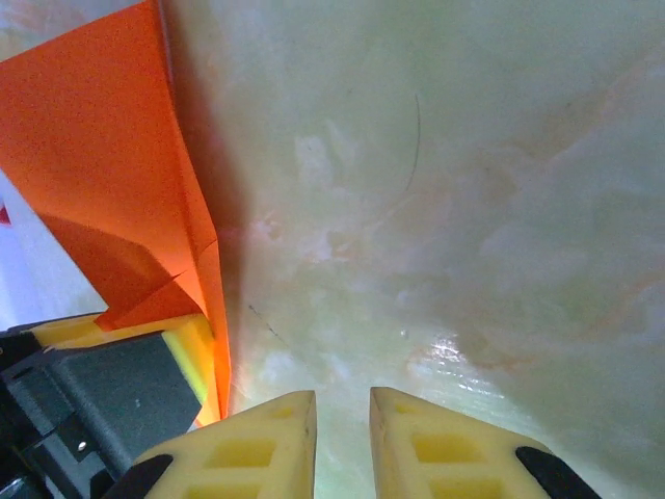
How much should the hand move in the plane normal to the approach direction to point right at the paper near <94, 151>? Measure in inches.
3.9 in to the left, then 1.6 in up
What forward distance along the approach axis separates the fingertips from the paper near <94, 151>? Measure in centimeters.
9.3 cm
